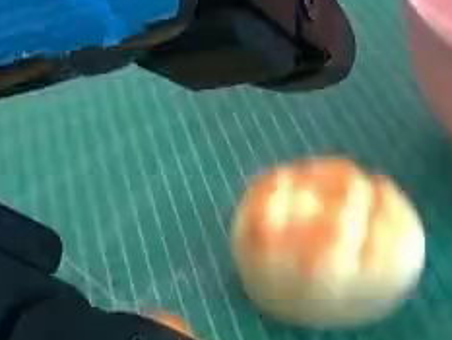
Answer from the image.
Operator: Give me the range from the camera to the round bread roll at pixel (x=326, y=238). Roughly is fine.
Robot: ~30 centimetres
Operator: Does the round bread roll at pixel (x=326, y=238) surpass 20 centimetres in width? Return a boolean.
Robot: False
